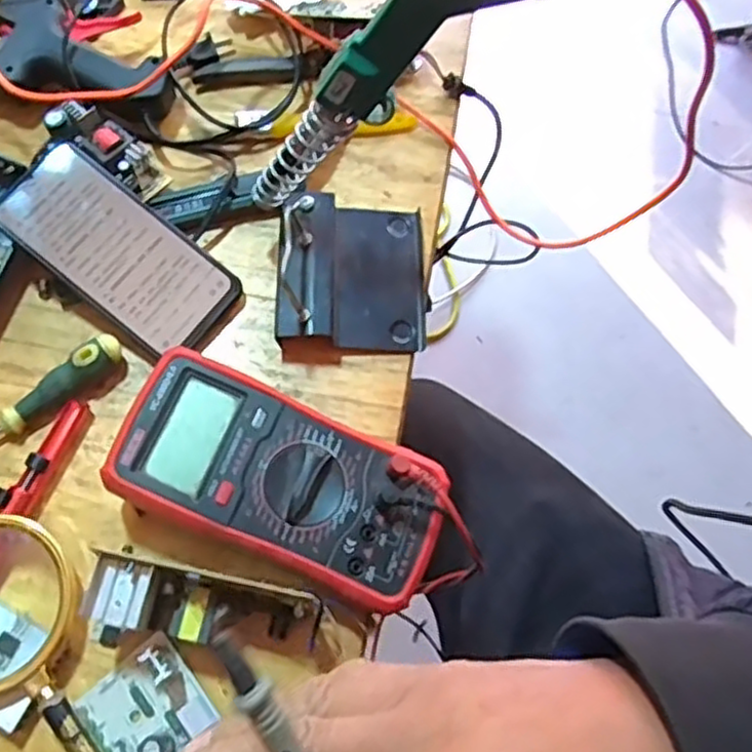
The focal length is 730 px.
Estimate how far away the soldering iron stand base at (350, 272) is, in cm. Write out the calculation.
Opposite edges: (332, 194), (333, 347)
Real size: about 10.4 cm
Size in the image = sqrt((333 - 332)^2 + (347 - 194)^2) = 153 px
Depth = focal length * real size / size in the image = 730 * 10.4 / 153 = 49.6 cm
